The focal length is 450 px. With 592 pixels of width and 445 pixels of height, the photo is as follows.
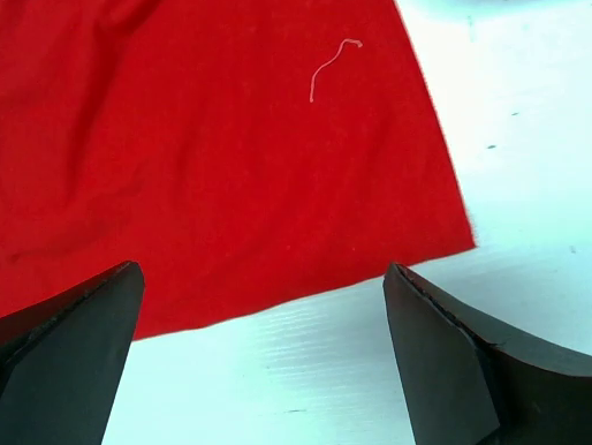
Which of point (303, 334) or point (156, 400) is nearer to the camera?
point (303, 334)

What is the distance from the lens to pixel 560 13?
25.2 centimetres

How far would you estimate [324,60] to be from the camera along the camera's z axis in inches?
11.00

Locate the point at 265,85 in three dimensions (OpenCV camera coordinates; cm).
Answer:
(-2.0, -8.7, 28.8)

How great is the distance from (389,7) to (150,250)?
221mm

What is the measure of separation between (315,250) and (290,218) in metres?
0.026

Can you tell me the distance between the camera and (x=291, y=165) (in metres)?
0.288

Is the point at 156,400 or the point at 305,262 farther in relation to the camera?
the point at 156,400

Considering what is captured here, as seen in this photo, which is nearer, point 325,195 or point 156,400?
point 325,195

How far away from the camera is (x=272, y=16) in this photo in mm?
284

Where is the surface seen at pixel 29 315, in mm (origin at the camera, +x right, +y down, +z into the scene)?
(-58, 20, 95)

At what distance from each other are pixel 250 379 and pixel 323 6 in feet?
0.811

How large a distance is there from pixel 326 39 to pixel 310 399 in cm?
23.1

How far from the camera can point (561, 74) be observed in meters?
0.254

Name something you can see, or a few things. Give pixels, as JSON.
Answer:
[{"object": "pale loose thread", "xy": [312, 84]}]

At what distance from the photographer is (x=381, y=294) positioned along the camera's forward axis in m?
0.284

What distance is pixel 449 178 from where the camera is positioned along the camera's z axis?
0.270 meters

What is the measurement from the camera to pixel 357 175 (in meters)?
0.280
